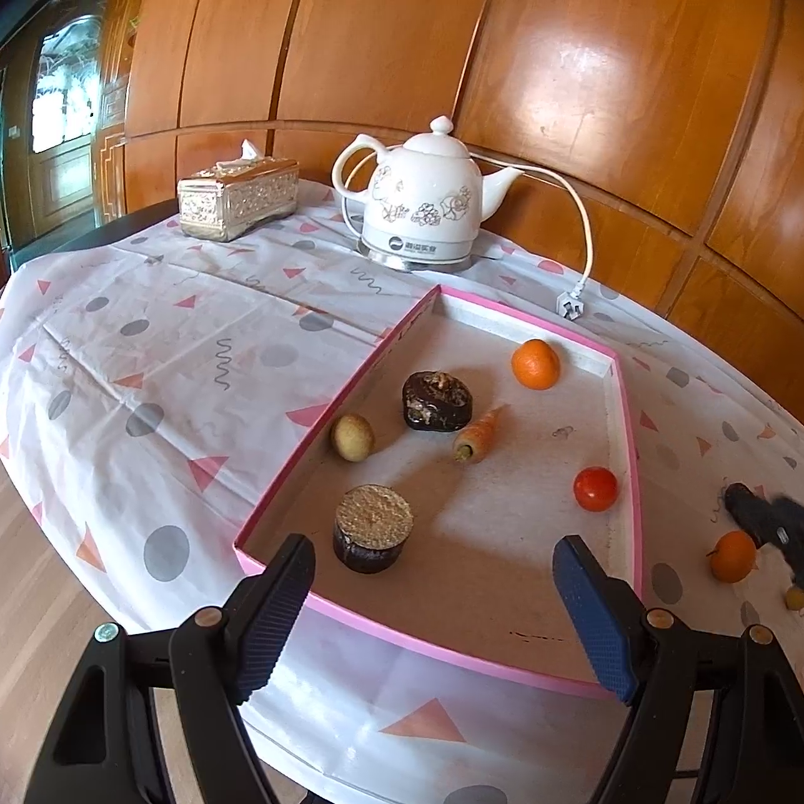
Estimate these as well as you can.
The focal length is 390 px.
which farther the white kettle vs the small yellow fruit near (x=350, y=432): The white kettle.
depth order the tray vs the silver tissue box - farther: The silver tissue box.
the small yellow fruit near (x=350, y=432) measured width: 23 millimetres.
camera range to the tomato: 216 millimetres.
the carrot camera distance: 221 millimetres.
